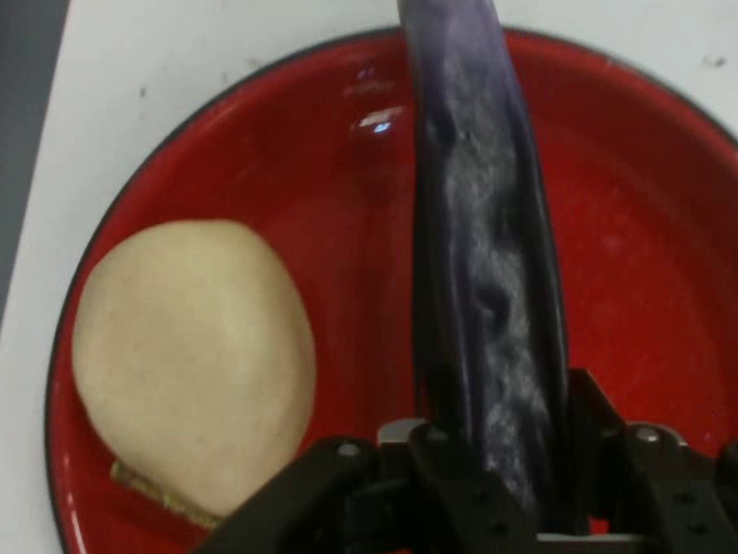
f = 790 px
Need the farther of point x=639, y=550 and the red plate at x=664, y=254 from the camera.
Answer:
The red plate at x=664, y=254
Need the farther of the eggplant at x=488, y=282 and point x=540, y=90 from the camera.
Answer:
Point x=540, y=90
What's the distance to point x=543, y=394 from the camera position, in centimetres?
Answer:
16.2 centimetres
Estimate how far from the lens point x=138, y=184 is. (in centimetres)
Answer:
26.1 centimetres
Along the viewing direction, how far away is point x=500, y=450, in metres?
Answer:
0.158 metres
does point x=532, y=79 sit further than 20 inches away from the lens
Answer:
No
